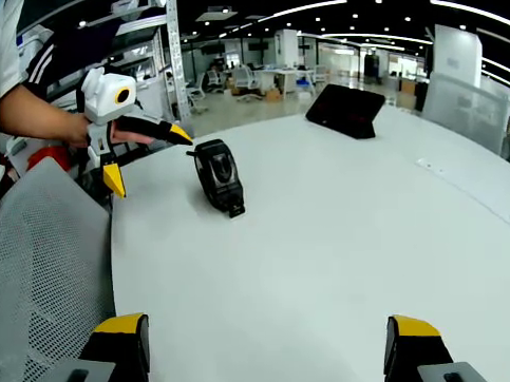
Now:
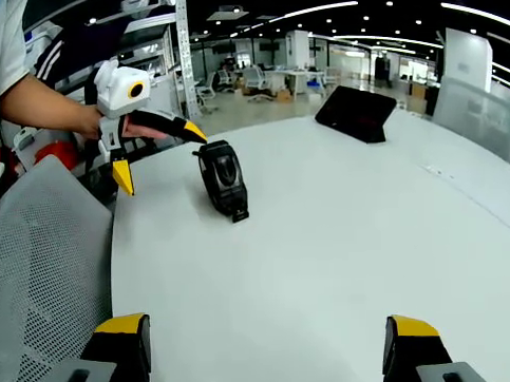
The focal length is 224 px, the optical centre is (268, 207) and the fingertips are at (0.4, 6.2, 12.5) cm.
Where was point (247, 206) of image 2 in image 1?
[243, 201]
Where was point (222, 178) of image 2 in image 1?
[218, 176]
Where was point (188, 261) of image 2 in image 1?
[187, 256]
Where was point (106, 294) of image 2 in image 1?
[108, 295]
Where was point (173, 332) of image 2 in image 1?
[171, 332]
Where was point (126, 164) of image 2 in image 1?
[116, 167]
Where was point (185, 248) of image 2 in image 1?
[183, 244]
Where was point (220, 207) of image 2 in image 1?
[216, 203]
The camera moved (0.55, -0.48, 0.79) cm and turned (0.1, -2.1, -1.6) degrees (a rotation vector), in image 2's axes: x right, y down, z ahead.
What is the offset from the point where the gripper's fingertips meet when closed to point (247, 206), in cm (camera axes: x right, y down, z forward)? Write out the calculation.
Same point in image 1: (243, 201)
Lens distortion: small
Corrected for the turn = (243, 201) rotated by (-0.1, 2.1, 1.6) degrees = (251, 201)
Disparity in y = 201 - 206 = -5 px, too small to triangulate
Depth ≈ 29.2 cm
Right of the camera = (x - centre x) × depth / focal length = (247 - 268) × 29.2 / 224 = -2.7 cm
Down from the camera = (y - centre y) × depth / focal length = (206 - 207) × 29.2 / 224 = -0.1 cm
Offset = (right, down, depth) - fingertips = (-2.7, -0.1, 29.2) - (0.4, 6.2, 12.5) = (-3.1, -6.3, 16.7) cm
Would closing now pinch that exact spot? no
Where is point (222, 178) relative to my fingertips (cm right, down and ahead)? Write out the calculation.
Same point in image 1: (218, 176)
Lens distortion: small
Corrected for the turn = (218, 176) rotated by (-0.1, 2.1, 1.6) degrees = (227, 175)
Disparity in x = 227 - 222 = 5 px, too small to triangulate
Depth ≈ 27.5 cm
Right of the camera = (x - centre x) × depth / focal length = (222 - 268) × 27.5 / 224 = -5.6 cm
Down from the camera = (y - centre y) × depth / focal length = (178 - 207) × 27.5 / 224 = -3.6 cm
Offset = (right, down, depth) - fingertips = (-5.6, -3.6, 27.5) - (0.4, 6.2, 12.5) = (-6.0, -9.8, 15.0) cm
Would closing now pinch that exact spot? no
